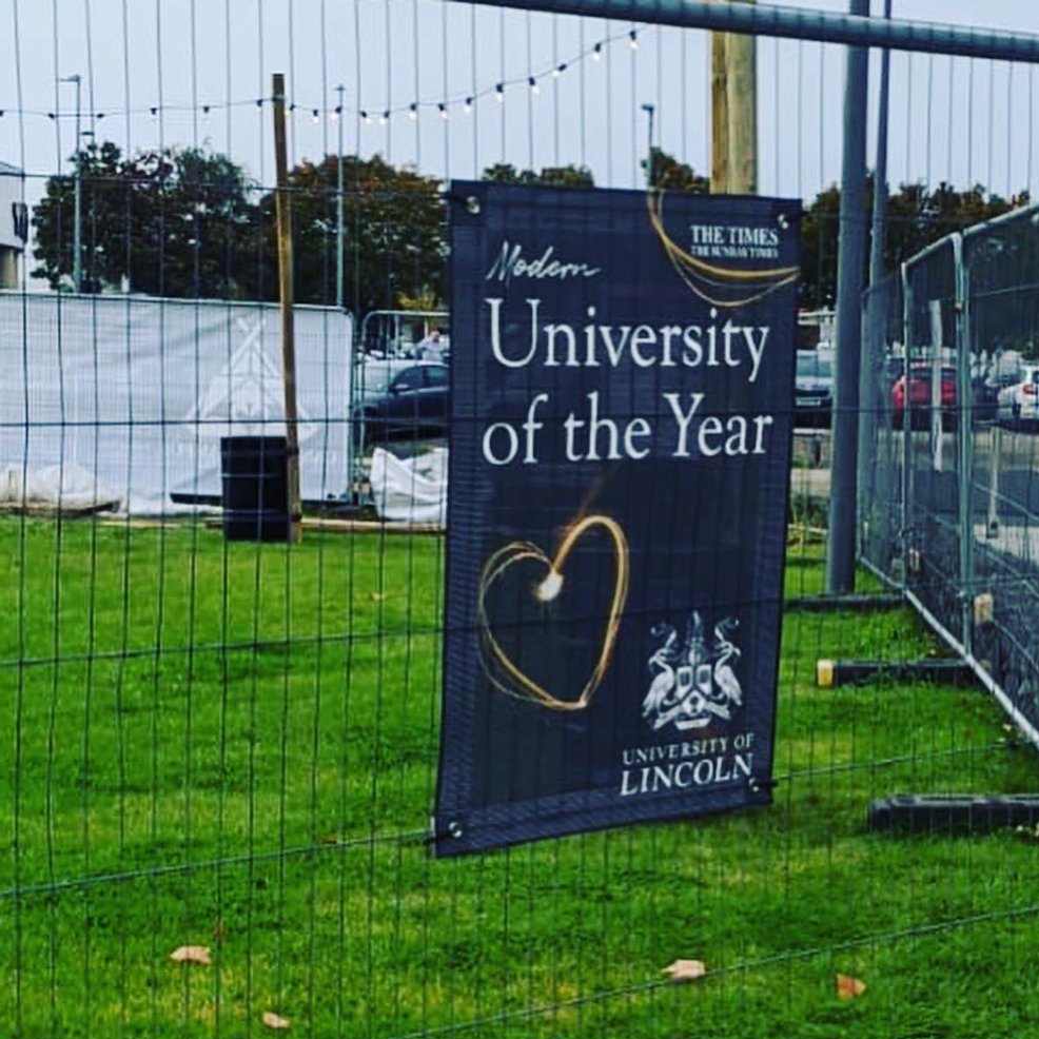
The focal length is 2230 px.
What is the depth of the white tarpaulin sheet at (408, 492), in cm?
407.4
